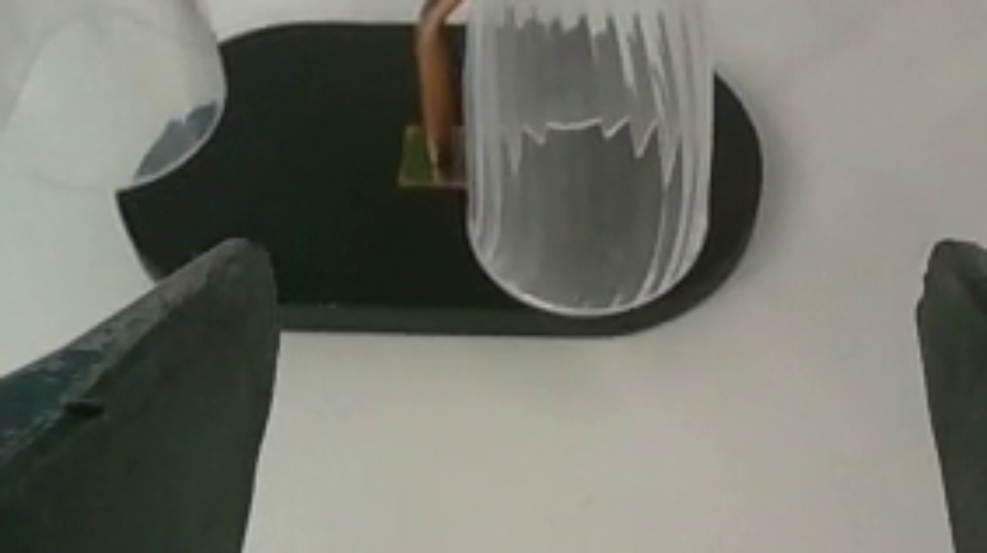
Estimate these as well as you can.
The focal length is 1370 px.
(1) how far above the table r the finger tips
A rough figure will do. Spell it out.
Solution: two hundred sixty-eight millimetres
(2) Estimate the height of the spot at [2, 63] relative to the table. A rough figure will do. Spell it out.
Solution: one hundred seventy-four millimetres
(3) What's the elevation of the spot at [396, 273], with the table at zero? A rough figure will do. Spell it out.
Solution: sixteen millimetres
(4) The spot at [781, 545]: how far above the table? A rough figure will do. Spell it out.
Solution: zero millimetres
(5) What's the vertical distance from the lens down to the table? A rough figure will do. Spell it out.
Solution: three hundred ninety-six millimetres
